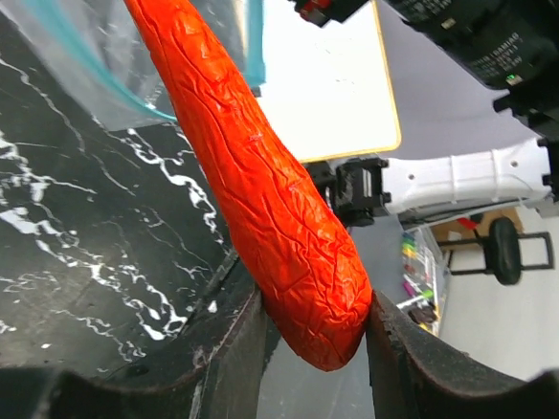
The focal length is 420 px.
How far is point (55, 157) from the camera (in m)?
0.364
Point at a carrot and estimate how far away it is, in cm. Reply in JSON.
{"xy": [257, 163], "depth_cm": 12.2}
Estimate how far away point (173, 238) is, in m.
0.449
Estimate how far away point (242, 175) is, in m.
0.122
